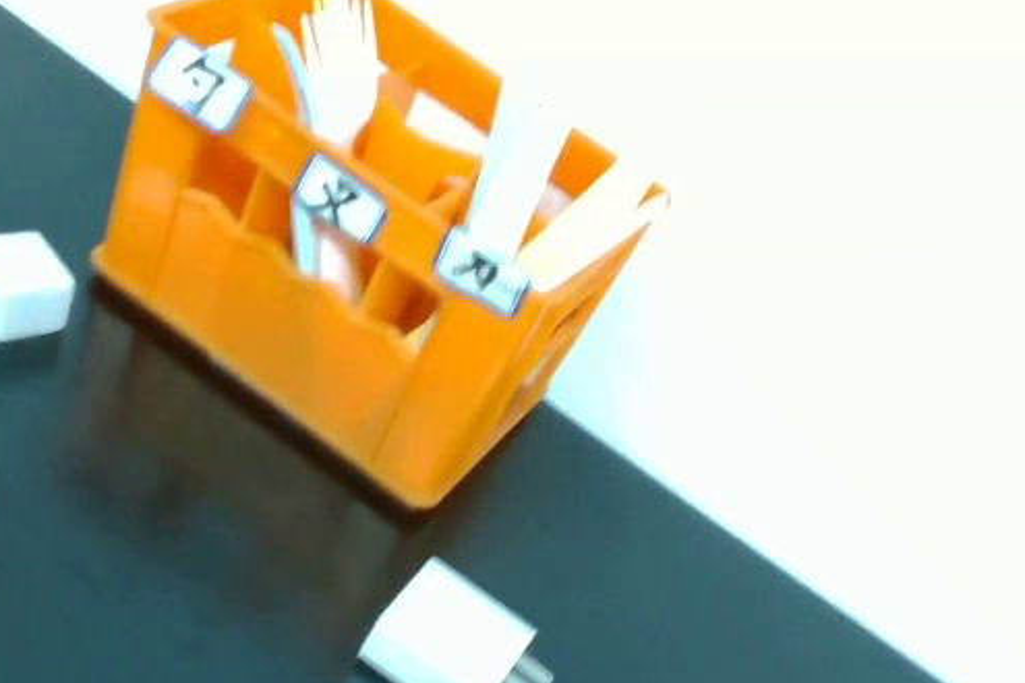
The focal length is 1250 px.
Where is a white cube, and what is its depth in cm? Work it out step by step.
Position in the image: (17, 286)
Endpoints: (15, 232), (15, 338)
Apparent size = 338 - 232 = 106 px
True size ≈ 4.6 cm
Distance = focal length * true size / apparent size = 1250 * 4.6 / 106 = 54.2 cm
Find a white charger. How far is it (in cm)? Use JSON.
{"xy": [450, 644], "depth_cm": 47.9}
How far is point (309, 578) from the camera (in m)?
0.511
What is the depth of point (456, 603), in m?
0.491
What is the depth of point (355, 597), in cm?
51.5
